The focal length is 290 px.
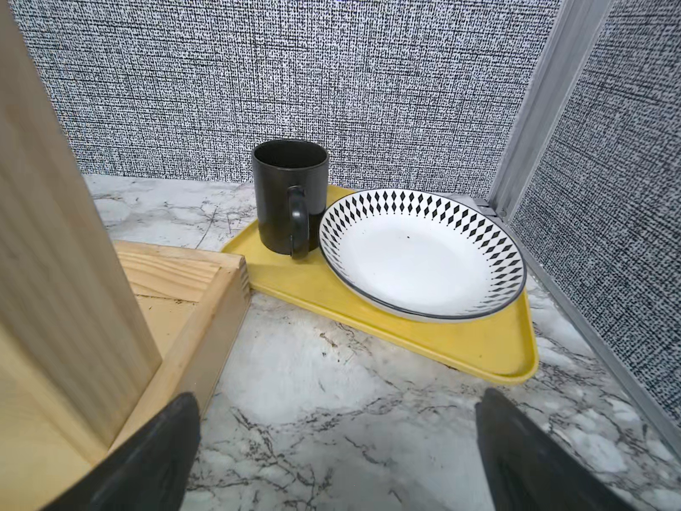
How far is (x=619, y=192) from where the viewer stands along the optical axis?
326 mm

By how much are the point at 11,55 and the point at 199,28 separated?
35.7 centimetres

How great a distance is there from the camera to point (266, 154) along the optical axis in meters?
0.30

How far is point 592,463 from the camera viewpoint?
7.31 inches

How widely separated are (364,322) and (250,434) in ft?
0.36

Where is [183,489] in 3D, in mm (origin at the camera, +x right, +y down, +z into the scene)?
(-47, 66, 87)

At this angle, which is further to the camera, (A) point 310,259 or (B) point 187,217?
(B) point 187,217

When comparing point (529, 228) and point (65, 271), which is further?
point (529, 228)

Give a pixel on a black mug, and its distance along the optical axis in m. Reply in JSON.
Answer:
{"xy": [289, 203], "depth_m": 0.245}

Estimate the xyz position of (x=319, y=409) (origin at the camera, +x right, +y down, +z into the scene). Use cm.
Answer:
(-1.5, 9.6, 19.5)

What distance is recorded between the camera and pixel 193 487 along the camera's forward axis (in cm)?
15.9

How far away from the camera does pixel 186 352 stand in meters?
0.17

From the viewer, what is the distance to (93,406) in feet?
0.39

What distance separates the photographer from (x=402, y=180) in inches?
17.31

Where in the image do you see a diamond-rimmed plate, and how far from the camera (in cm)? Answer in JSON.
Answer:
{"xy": [419, 256], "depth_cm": 31.4}

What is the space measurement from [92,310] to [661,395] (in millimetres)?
434

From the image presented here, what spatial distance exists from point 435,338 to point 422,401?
5.4 centimetres

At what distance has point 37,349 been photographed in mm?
95

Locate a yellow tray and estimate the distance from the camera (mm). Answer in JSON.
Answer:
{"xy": [459, 350], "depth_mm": 234}

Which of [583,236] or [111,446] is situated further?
[583,236]
